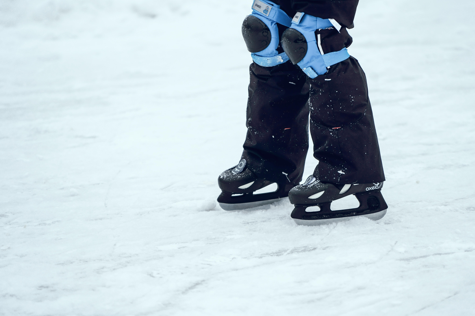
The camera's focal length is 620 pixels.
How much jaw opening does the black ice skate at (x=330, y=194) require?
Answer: about 0.09 m
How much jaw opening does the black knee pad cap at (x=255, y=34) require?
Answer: about 0.09 m
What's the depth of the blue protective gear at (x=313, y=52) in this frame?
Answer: about 1.43 m
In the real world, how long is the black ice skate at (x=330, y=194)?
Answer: about 0.23 m
